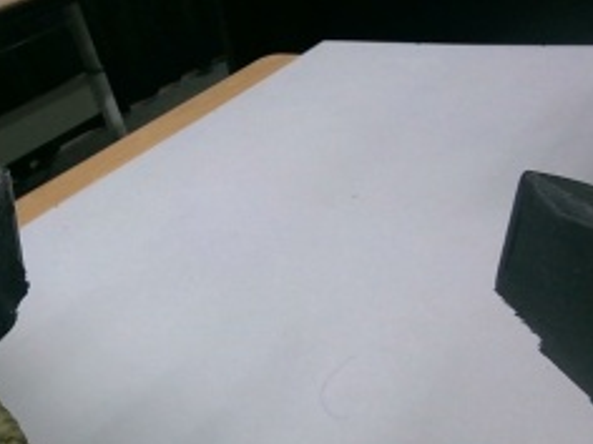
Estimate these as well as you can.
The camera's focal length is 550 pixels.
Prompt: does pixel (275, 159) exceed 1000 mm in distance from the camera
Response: No.

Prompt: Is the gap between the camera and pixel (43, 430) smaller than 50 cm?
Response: Yes.

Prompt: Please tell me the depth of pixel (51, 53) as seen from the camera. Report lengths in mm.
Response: 1771

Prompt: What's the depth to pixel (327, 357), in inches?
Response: 10.9

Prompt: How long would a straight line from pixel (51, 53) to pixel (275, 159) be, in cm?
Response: 163.4

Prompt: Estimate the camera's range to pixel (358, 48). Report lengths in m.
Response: 0.653

